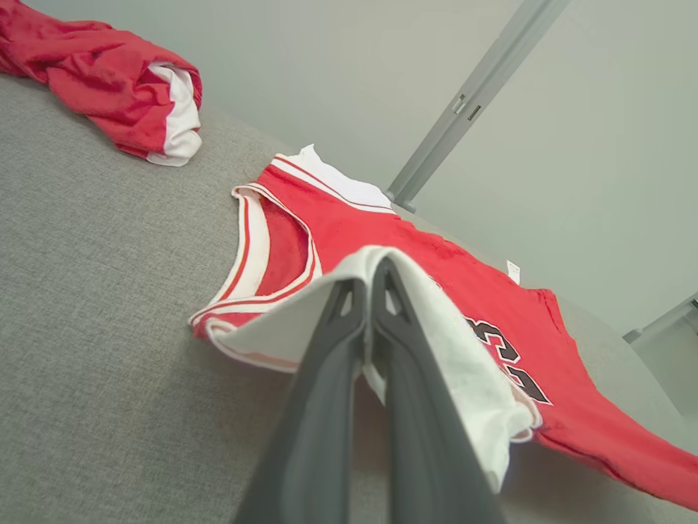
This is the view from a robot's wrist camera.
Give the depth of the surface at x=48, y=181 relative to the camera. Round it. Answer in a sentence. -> In this image, the depth of the surface at x=48, y=181 is roughly 22 cm.
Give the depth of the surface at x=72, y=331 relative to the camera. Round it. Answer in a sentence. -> In this image, the depth of the surface at x=72, y=331 is roughly 18 cm.
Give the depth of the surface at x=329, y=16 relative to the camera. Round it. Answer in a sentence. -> In this image, the depth of the surface at x=329, y=16 is roughly 58 cm.
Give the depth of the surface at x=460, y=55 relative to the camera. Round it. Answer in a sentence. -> In this image, the depth of the surface at x=460, y=55 is roughly 63 cm.
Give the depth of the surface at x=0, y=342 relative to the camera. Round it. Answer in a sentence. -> In this image, the depth of the surface at x=0, y=342 is roughly 16 cm.
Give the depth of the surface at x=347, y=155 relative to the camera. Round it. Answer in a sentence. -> In this image, the depth of the surface at x=347, y=155 is roughly 77 cm.
